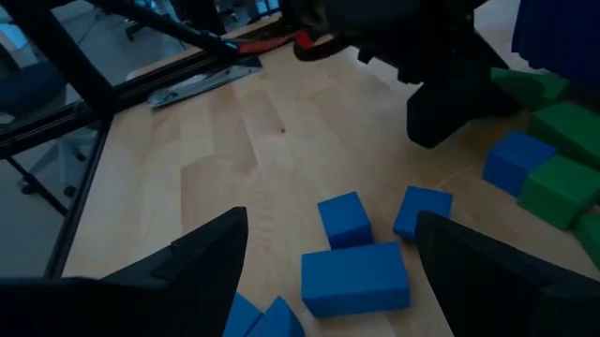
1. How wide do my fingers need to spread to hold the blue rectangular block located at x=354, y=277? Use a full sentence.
The blue rectangular block located at x=354, y=277 measures 3.8 centimetres across.
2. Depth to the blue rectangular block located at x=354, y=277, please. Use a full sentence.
Seen from the camera, the blue rectangular block located at x=354, y=277 lies at a depth of 17.3 centimetres.
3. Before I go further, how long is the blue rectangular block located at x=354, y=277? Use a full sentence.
The longest side of the blue rectangular block located at x=354, y=277 is approximately 6.0 centimetres.
